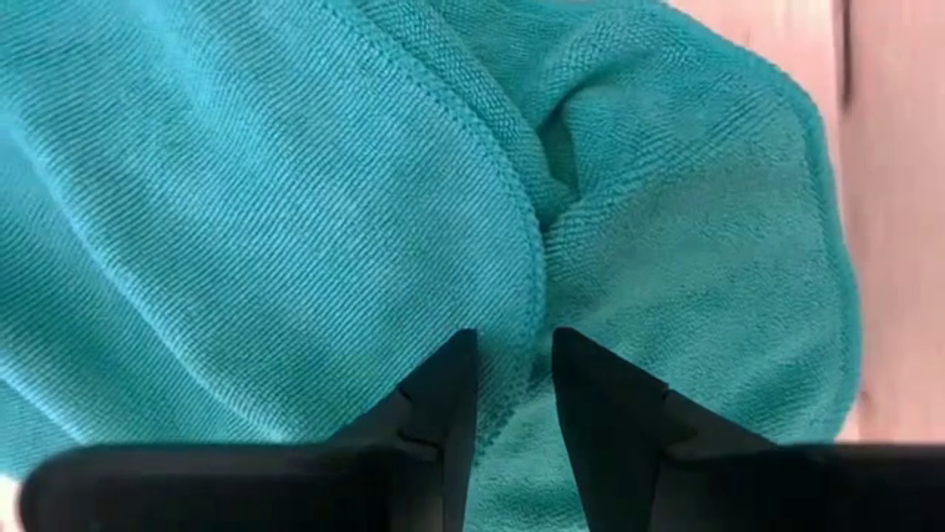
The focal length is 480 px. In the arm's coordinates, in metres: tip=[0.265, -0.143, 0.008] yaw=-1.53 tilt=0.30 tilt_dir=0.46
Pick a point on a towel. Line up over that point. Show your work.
Towel: at (516, 281)
Going straight down, the gripper lands at: (520, 353)
Error right in the picture ≈ 0.000 m
Error up in the picture ≈ 0.018 m
Picture right, in the arm's axes = (cos(yaw), sin(yaw)) = (cos(-1.53), sin(-1.53)) = (0.041, -0.999)
Picture up, in the arm's axes = (-sin(yaw), cos(yaw)) = (0.999, 0.041)
Move = error right · picture right + error up · picture up = 0.000 · (0.041, -0.999) + 0.018 · (0.999, 0.041) = (0.018, 0.001) m
New position = tip + move = (0.265, -0.143) + (0.018, 0.001) = (0.283, -0.142) m
Distance to move = √(0.018² + 0.001²) = 0.018 m
Lined up already (within 0.02 m)? 0.018 < 0.02, so yes
